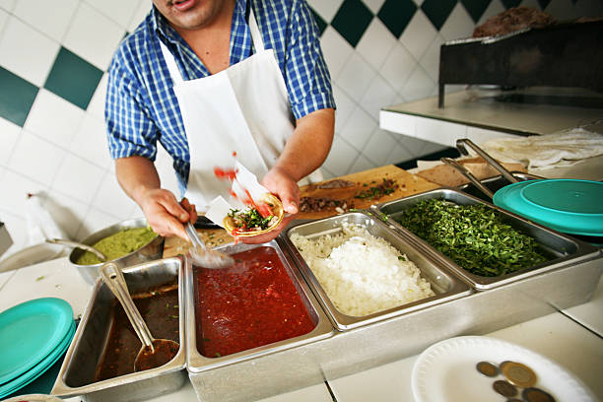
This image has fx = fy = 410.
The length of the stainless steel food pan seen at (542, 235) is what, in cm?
28.8 cm
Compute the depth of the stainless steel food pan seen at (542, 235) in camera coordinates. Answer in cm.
53.1 cm
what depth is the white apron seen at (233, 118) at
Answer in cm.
86.4 cm
